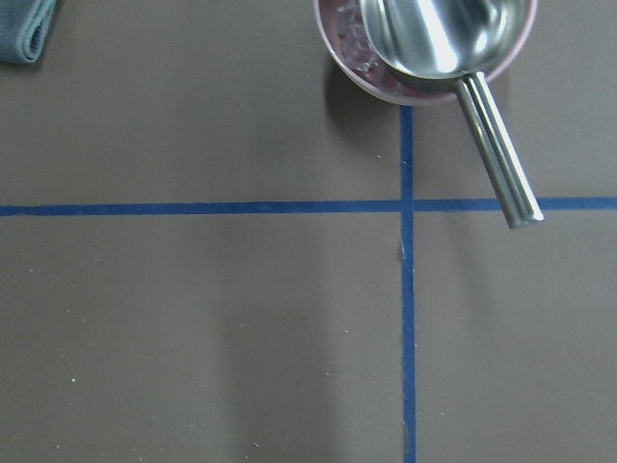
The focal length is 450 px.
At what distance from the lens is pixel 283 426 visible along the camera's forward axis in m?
0.378

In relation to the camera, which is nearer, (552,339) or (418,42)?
(418,42)

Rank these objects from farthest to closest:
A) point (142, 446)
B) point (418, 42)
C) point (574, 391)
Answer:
point (142, 446) → point (574, 391) → point (418, 42)

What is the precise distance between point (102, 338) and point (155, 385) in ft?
0.209

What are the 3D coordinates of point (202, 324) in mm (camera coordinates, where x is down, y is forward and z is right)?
(82, 387, -93)

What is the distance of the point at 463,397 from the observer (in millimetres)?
363

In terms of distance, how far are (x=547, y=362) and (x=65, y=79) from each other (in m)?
0.481

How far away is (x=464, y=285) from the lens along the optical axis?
1.196 ft

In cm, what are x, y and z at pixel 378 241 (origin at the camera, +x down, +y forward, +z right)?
(1.0, 37.3, 5.7)

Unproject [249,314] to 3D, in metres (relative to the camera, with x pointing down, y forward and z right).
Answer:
(0.073, 0.383, -0.052)

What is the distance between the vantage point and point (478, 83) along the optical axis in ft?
0.881

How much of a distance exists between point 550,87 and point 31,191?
1.506ft

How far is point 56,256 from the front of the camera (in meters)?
0.403

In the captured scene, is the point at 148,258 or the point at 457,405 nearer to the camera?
the point at 457,405

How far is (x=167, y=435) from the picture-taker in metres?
0.388

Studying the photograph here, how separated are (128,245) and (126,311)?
0.058m

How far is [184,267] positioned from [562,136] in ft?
1.092

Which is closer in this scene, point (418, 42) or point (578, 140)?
point (418, 42)

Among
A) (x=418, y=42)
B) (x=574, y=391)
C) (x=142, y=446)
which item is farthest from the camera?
(x=142, y=446)

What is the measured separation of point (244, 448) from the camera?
1.250ft

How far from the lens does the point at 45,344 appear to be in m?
0.402

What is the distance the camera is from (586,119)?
35.7cm

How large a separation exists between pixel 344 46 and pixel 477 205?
0.541ft
